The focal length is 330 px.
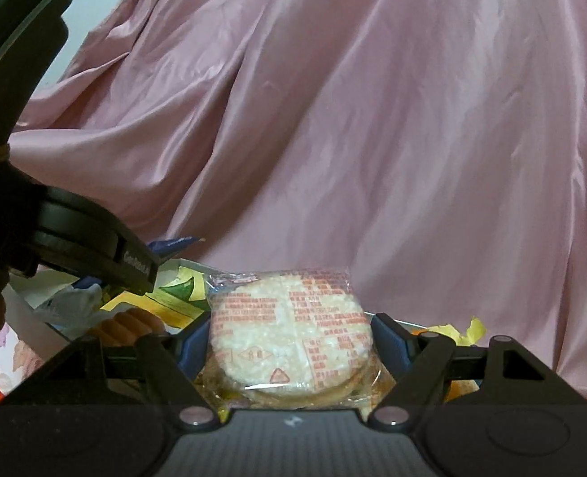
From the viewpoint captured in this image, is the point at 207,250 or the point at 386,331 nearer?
the point at 386,331

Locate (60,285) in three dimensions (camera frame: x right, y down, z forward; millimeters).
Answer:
(-211, 43, 245)

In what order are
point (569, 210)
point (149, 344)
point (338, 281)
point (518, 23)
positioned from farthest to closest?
1. point (569, 210)
2. point (518, 23)
3. point (338, 281)
4. point (149, 344)

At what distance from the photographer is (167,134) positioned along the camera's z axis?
39.4 centimetres

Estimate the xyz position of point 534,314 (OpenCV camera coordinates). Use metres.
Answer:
(0.375, 0.118, 0.407)

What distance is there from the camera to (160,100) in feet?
1.412

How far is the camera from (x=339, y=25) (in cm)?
46.7

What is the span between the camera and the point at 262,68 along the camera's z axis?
0.393m

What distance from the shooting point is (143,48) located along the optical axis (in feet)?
1.433

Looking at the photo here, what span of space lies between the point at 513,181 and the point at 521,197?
0.085 ft

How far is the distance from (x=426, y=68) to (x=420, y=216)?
0.214 m

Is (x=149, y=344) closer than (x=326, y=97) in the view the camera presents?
Yes

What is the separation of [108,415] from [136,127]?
15.16 inches

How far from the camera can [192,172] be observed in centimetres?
41.8

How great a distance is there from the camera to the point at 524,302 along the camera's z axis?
15.95 inches

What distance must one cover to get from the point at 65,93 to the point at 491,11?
2.174 ft

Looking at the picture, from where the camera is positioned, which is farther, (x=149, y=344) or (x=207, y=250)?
(x=207, y=250)

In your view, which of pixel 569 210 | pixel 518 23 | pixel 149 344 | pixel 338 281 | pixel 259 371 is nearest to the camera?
pixel 149 344

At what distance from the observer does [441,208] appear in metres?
0.397

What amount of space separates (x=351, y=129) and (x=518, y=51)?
290mm

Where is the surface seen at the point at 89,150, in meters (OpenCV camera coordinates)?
(-0.239, -0.103, 0.325)

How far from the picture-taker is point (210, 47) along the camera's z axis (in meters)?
0.458

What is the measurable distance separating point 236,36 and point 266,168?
22.1 centimetres
